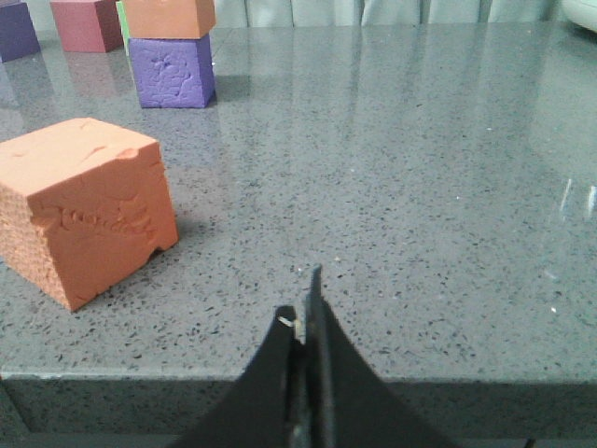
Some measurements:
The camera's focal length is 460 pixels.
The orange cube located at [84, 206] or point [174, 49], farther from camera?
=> Point [174, 49].
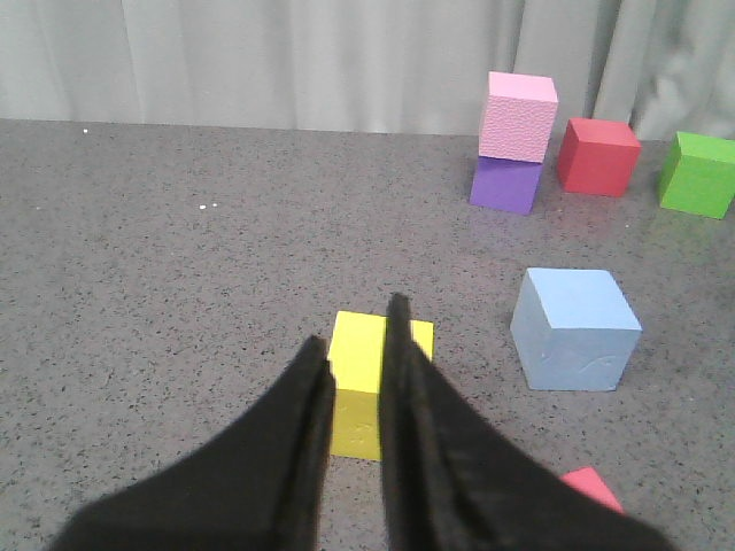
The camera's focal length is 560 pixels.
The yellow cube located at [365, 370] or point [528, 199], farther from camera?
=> Point [528, 199].
